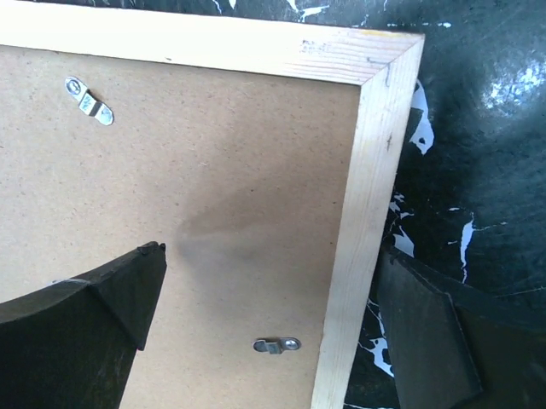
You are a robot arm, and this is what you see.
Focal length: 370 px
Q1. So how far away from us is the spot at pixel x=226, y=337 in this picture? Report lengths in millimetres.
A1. 184 mm

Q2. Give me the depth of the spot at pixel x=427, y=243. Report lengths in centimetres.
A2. 14.3 cm

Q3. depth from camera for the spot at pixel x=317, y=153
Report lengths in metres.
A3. 0.132 m

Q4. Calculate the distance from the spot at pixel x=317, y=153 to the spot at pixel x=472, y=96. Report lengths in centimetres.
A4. 5.4 cm

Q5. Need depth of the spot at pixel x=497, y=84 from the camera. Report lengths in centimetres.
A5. 11.4 cm

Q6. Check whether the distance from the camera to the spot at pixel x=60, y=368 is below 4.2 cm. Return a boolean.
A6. false

